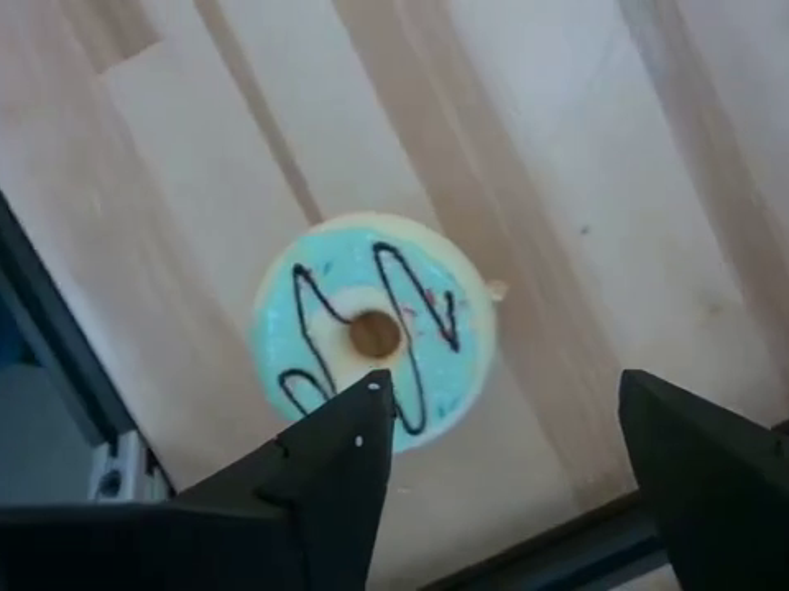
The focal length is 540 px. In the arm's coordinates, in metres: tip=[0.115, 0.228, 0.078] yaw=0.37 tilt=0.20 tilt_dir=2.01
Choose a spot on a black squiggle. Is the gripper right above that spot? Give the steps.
Black squiggle: at (408, 337)
Spot straight below the gripper: (492, 321)
Gap right in the image ≈ -0.027 m
Gap up in the image ≈ -0.004 m
Image right, in the arm's axes = (cos(yaw), sin(yaw)) = (cos(0.37), sin(0.37)) = (0.932, 0.362)
Image up, in the arm's axes = (-sin(yaw), cos(yaw)) = (-0.362, 0.932)
Move = gap right · image right + gap up · image up = -0.027 · (0.932, 0.362) + (-0.004) · (-0.362, 0.932) = (-0.024, -0.014) m
Target = tip + move = (0.115, 0.228) + (-0.024, -0.014) = (0.091, 0.214) m
Length of the move = √((-0.024)² + (-0.014)²) = 0.028 m
Lined up (within 0.02 m)? 0.028 ≥ 0.02, so no
